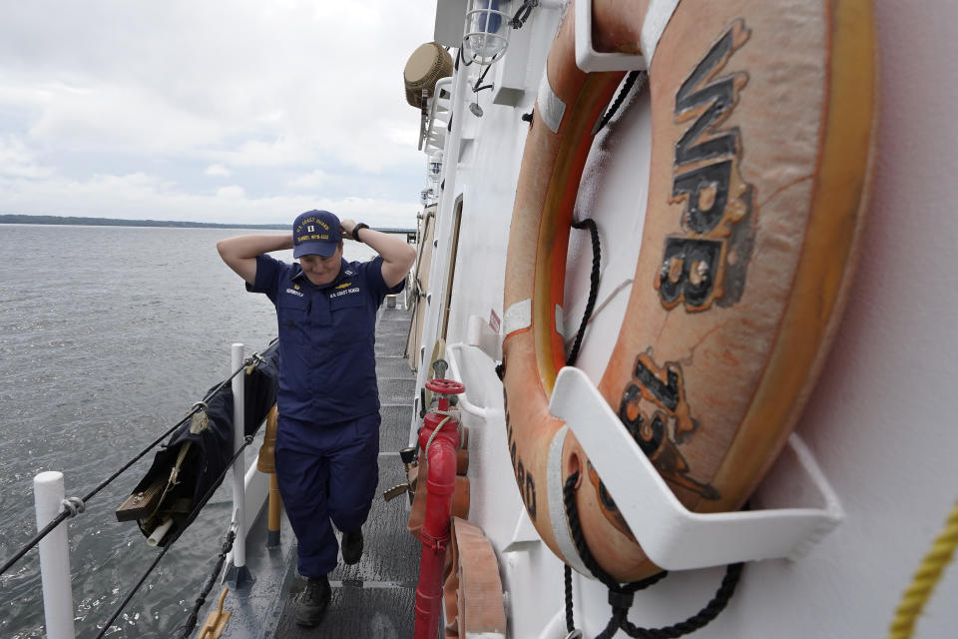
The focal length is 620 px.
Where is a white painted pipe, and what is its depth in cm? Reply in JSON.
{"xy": [239, 461], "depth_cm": 261.3}
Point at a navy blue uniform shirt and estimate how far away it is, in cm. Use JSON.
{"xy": [324, 338], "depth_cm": 241.9}
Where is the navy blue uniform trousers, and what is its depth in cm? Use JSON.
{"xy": [325, 483], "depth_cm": 256.1}
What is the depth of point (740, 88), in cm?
86.3
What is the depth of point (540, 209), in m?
1.497
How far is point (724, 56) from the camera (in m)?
0.884
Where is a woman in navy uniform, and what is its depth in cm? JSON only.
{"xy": [324, 381], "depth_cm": 242.5}
